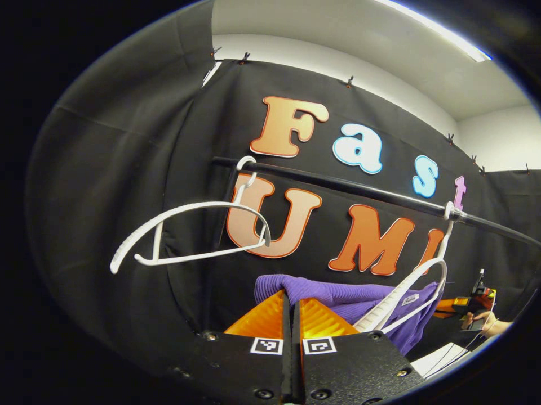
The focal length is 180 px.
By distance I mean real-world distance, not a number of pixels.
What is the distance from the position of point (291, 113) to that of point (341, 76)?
459 mm

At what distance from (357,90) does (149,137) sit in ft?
3.10

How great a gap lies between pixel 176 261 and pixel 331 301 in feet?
0.63

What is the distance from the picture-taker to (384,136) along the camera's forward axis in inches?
25.11

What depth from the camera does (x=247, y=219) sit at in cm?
62.1

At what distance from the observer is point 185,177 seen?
0.65 m

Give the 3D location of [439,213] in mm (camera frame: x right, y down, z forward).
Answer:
(221, 16, 159)

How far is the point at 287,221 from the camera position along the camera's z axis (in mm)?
624

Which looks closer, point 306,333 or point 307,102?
point 306,333

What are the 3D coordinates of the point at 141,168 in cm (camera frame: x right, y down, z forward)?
(-44.1, -13.0, 48.6)

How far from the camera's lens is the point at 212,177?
25.90 inches

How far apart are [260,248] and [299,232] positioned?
153 mm

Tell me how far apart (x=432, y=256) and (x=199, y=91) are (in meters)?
1.51

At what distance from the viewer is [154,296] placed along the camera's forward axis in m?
0.54

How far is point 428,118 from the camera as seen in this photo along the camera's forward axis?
67.1 centimetres

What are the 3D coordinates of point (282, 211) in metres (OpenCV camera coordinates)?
(0.042, 0.035, 0.627)

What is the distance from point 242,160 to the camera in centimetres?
28.2

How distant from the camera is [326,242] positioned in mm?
624

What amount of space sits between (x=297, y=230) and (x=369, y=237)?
0.30m

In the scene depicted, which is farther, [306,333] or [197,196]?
[197,196]

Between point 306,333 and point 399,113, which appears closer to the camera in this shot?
point 306,333
